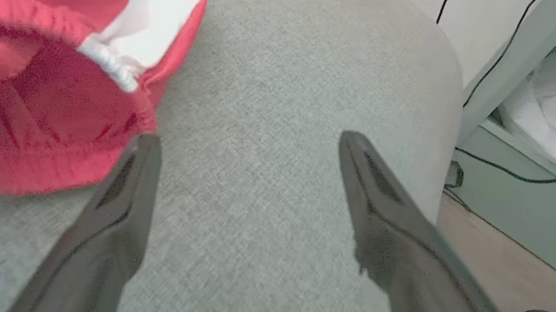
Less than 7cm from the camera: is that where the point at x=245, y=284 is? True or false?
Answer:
False.
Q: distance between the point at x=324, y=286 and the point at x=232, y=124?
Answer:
8.0cm.
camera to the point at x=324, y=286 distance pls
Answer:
17.8cm.
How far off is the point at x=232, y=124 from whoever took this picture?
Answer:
20.5cm.
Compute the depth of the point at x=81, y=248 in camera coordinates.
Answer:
7.3cm.
